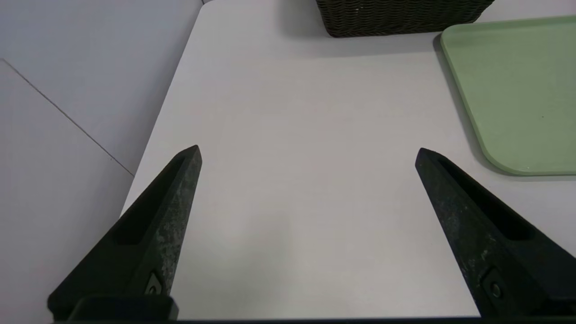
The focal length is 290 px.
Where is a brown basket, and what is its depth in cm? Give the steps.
Position in the image: (353, 17)
Opposite edges: (322, 18), (477, 18)
Span in the image = 477 − 322 = 155 px
Physical span ≈ 23.3 cm
Distance from the camera = focal length × physical span ÷ span in the image = 290 × 23.3 ÷ 155 = 43.6 cm
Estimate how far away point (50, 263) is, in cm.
32.7
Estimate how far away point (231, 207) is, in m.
0.330
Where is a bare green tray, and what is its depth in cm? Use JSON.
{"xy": [510, 57], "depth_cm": 40.3}
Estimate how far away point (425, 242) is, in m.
0.284
